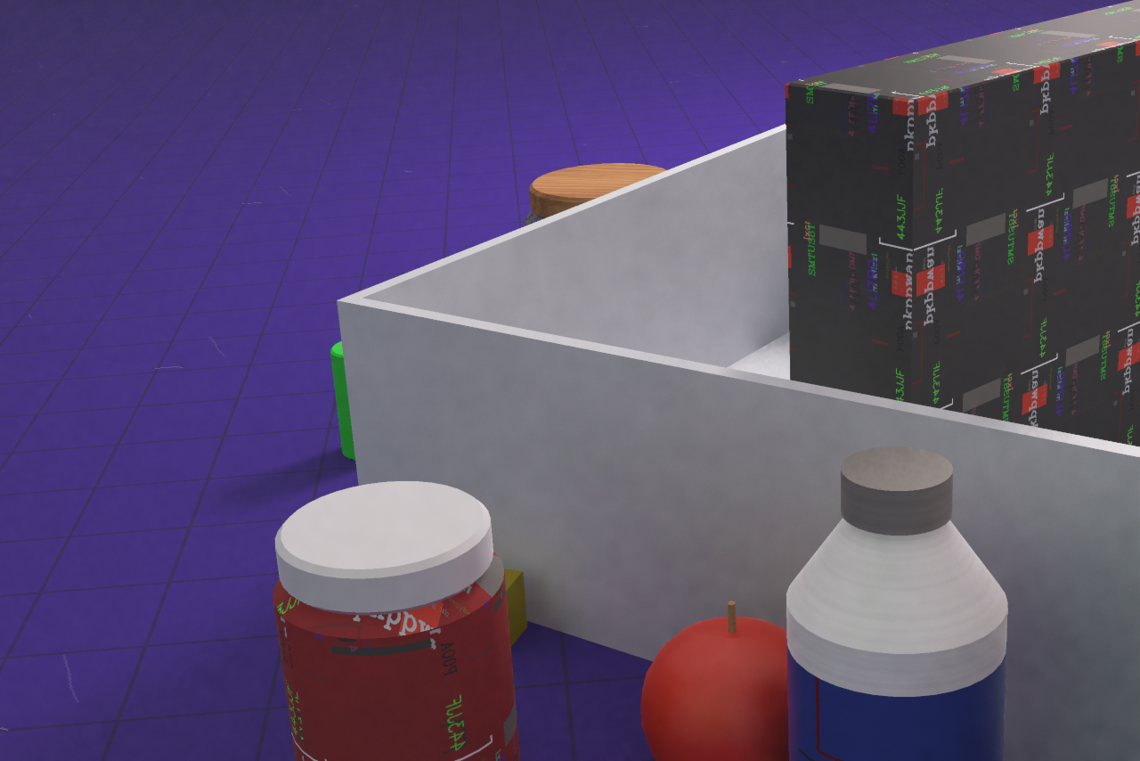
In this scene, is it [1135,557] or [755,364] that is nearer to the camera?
[1135,557]

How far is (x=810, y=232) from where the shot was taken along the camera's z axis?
58.5 centimetres

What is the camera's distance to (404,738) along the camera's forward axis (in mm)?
493

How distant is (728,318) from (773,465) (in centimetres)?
34.3

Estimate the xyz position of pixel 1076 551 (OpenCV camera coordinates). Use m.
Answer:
(0.151, 0.051, 0.495)

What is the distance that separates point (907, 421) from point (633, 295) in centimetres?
31.3

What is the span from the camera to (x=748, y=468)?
56.1cm

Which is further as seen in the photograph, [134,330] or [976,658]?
[134,330]

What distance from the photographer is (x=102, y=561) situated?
0.728 metres

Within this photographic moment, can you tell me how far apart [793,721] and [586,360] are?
168 mm

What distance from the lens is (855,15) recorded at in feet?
6.675

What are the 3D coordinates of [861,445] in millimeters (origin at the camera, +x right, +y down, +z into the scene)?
(93, 21, 530)

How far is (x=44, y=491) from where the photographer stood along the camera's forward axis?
80.5 cm

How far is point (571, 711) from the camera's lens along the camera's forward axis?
0.589 meters

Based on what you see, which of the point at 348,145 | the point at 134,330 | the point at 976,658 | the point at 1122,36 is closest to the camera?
the point at 976,658

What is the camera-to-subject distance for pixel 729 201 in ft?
2.861

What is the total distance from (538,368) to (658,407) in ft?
0.175

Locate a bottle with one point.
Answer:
[896, 625]
